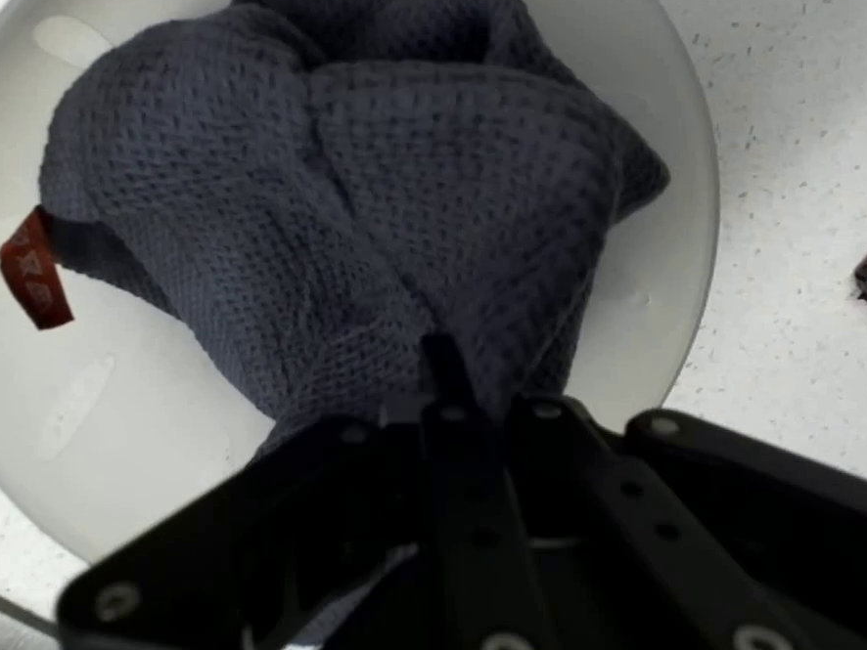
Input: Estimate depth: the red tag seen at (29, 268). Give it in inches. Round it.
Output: 8
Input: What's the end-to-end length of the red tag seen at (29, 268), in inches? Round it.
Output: 1
